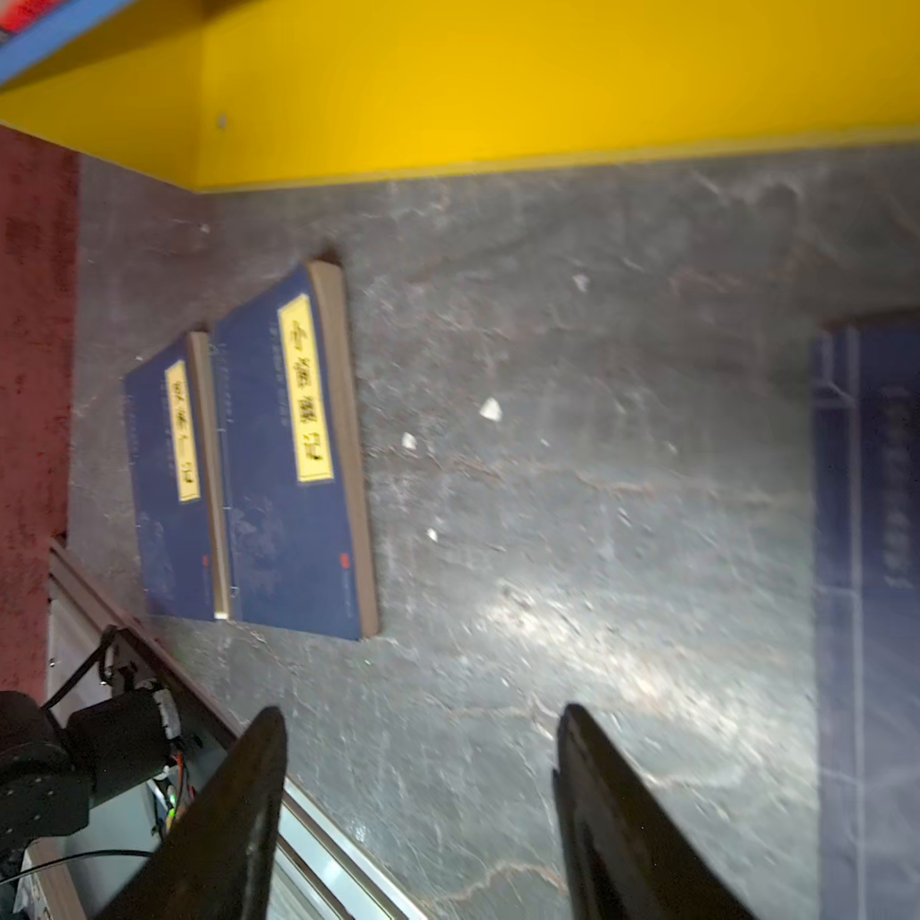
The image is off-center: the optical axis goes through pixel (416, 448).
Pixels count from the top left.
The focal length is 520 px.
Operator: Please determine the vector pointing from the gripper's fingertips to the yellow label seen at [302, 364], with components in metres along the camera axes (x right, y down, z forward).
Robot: (-0.059, -0.092, 0.189)
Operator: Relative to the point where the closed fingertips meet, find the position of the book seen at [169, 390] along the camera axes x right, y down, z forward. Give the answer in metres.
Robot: (-0.180, -0.089, 0.293)
